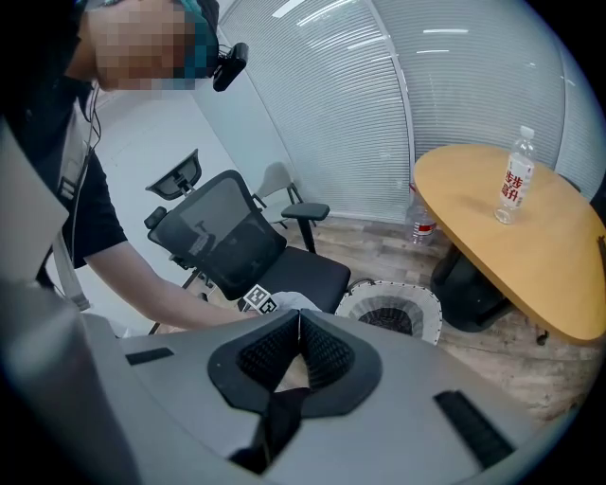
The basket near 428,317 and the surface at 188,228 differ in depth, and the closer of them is the basket near 428,317.
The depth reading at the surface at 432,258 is 86.6 cm.
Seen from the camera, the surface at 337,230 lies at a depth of 147.8 cm.
